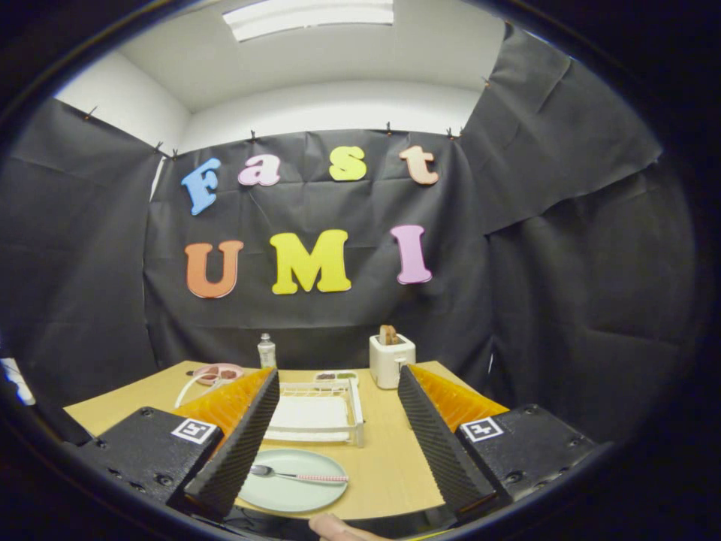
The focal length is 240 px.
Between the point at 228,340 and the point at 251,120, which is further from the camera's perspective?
the point at 251,120

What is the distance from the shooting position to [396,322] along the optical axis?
105.1 cm

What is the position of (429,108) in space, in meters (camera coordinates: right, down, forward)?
(0.520, -1.304, 1.267)

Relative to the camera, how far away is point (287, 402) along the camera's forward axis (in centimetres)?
55.3

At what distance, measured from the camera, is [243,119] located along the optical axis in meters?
1.153

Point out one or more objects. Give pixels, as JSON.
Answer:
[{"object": "counter", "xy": [387, 465]}]

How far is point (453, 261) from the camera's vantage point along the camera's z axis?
3.639 ft

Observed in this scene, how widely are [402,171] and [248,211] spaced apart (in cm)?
81.3

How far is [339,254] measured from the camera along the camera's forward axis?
1.080 metres

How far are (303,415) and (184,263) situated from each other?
0.968 m

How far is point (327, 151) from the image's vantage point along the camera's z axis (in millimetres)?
1145

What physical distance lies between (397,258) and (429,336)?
0.441m

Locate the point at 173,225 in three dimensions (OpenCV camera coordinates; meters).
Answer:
(-0.958, -0.276, 0.950)

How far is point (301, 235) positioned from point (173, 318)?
2.583ft

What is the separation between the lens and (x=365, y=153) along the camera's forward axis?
1.169m

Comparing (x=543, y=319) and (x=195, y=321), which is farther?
(x=195, y=321)

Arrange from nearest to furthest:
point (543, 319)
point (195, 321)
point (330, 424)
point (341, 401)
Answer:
point (330, 424) < point (341, 401) < point (543, 319) < point (195, 321)

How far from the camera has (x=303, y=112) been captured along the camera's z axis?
3.906 ft
